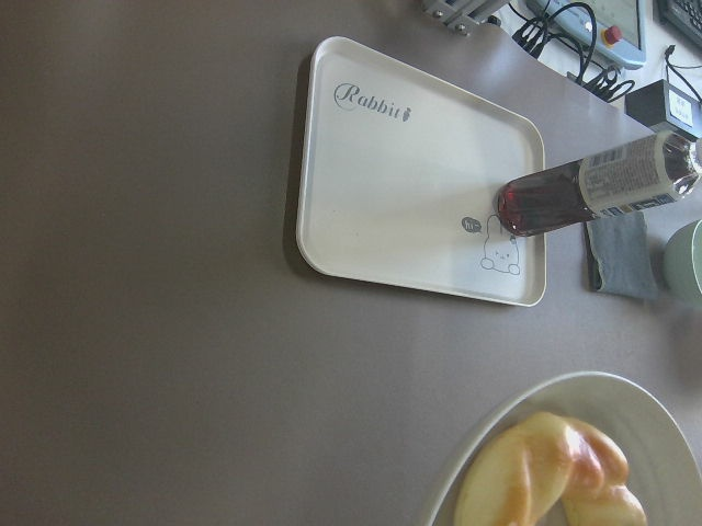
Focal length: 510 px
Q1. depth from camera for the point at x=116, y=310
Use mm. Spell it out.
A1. three hundred forty-four millimetres

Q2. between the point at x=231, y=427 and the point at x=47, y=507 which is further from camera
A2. the point at x=231, y=427

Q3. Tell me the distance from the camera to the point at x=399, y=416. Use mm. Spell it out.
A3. four hundred fifty-four millimetres

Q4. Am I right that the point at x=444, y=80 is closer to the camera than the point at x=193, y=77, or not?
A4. no

